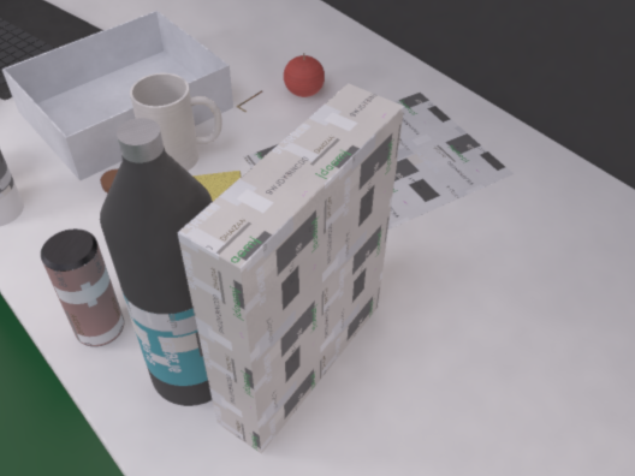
Of the mug at <173, 114> and the point at <593, 350>, the one farther from the camera is the mug at <173, 114>.
Between the point at <303, 67> and the point at <358, 329>, the one more in the foreground is the point at <358, 329>.
Measured from the camera, the point at <156, 456> is 64cm away.
